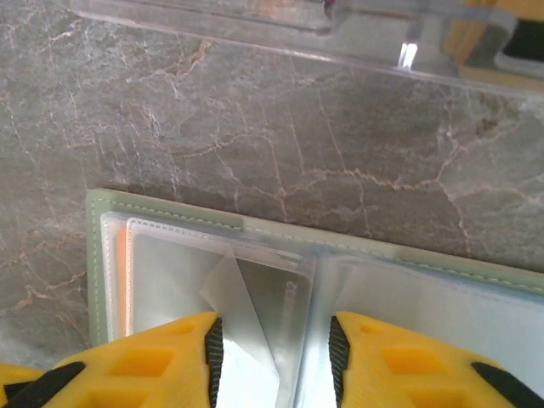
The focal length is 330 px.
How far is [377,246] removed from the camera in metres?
0.089

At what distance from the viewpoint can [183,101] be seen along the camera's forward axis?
0.319 ft

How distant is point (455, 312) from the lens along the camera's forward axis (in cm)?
8.7

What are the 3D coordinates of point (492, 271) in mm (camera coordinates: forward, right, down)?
(81, 54, 17)

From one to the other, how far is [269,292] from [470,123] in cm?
7.2

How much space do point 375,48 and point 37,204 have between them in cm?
13.1

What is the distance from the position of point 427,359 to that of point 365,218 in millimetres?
36

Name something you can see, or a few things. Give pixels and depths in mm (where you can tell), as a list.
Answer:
- clear plastic tray (255, 25)
- holder (170, 208): 107 mm
- greyish card (285, 289): 102 mm

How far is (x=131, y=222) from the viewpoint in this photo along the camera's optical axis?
0.372 ft

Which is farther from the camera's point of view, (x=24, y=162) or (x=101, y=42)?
(x=24, y=162)

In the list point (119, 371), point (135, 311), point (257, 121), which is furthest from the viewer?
point (135, 311)

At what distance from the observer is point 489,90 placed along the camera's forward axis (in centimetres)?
7.3

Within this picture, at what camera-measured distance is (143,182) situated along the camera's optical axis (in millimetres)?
109

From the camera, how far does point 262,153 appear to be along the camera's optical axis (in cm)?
9.3

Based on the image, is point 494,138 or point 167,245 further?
point 167,245

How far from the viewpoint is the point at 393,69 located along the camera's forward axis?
0.078 m

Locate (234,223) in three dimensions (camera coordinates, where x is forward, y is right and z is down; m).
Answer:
(0.101, -0.013, 0.007)

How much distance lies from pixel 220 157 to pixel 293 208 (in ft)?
0.086
